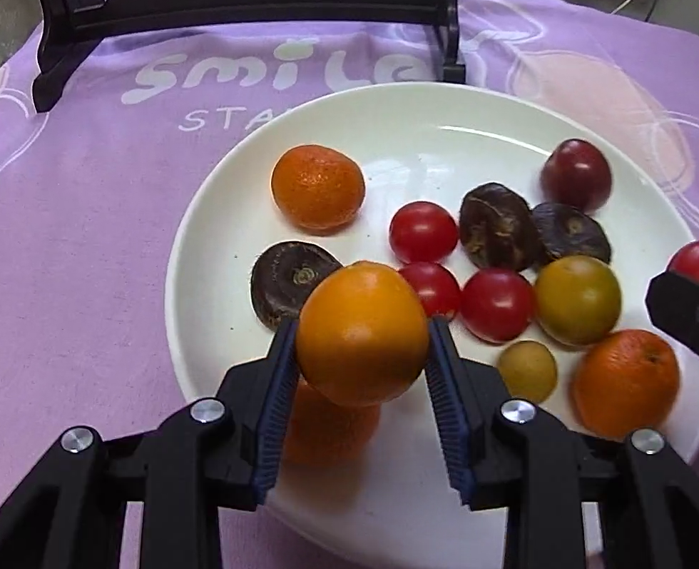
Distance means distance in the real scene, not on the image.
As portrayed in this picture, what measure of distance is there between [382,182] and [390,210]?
0.064ft

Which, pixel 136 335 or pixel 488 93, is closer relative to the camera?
pixel 136 335

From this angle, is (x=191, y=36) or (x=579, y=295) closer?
(x=579, y=295)

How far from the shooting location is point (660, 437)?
6.5cm

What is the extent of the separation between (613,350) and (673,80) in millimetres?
341

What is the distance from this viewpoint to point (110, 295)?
0.194 metres

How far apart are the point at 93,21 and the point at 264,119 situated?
8.83 inches

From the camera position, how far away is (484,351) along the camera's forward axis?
179 mm

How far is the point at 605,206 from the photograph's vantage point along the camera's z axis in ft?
0.717

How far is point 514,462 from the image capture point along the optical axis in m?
0.072

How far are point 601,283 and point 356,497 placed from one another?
0.124 metres

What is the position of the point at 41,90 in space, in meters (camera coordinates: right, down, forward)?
(-0.266, -0.153, 0.278)

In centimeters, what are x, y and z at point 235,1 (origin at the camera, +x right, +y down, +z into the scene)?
(-9.5, -22.4, 29.2)

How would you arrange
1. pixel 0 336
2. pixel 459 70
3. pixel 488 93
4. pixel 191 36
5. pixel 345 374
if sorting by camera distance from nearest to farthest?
1. pixel 345 374
2. pixel 0 336
3. pixel 488 93
4. pixel 459 70
5. pixel 191 36

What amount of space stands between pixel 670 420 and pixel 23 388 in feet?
0.953

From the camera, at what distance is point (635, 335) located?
0.144 metres

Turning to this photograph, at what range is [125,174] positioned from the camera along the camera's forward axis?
9.20 inches

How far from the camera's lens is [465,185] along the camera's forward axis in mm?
230

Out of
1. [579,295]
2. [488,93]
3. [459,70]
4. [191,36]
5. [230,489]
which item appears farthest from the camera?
[191,36]

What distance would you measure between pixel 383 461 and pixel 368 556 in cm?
4.6

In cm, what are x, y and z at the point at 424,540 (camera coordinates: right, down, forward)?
(2.4, 8.5, 12.6)

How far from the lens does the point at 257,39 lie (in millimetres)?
319

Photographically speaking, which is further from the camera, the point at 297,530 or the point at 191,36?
the point at 191,36
